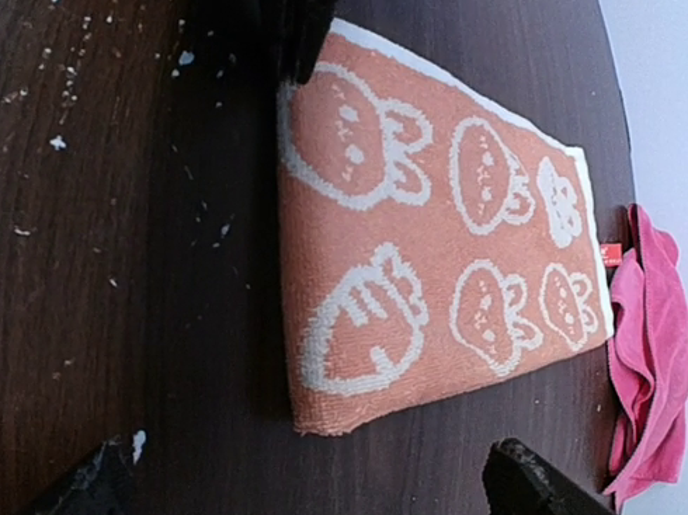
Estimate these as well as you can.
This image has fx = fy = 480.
Query: Work out the camera-relative left/right, up/down and forward/back move that takes the pink towel at 652,347 to the spot where the small red tag at 611,250 is.
Result: Left 3.4 inches, up 3.5 inches and back 1.6 inches
Query: Need to move the gripper toward the orange towel at 442,270 — which way sideways should it go?
Result: Right
Query: Hey, if I nudge the gripper 8 inches forward, are the fingertips going to end up short of the orange towel at 442,270?
Result: No
